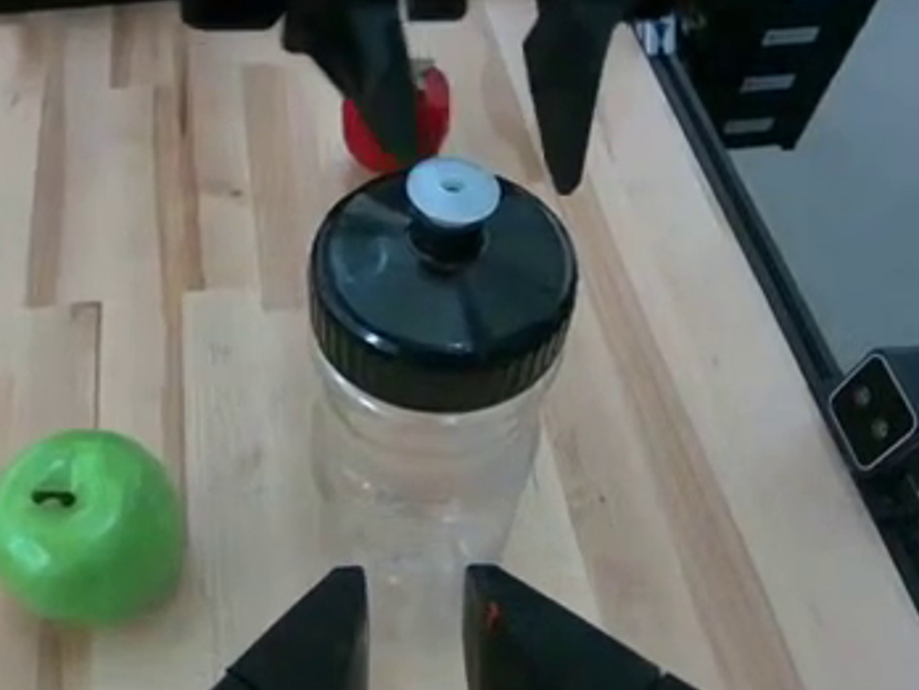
Operator: Measuring how far the black lid is from the apple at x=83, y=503, with the tape's end hooked on the black lid, which way does the tape run across the photo: left or right?
Robot: left
Operator: Seen from the camera, is the motion right or left when the hand shifts sideways from where the black lid is to where the apple is?
Robot: left
Operator: If you set aside whichever of the apple and the black lid is farther from the camera, is the apple what remains?
Robot: no
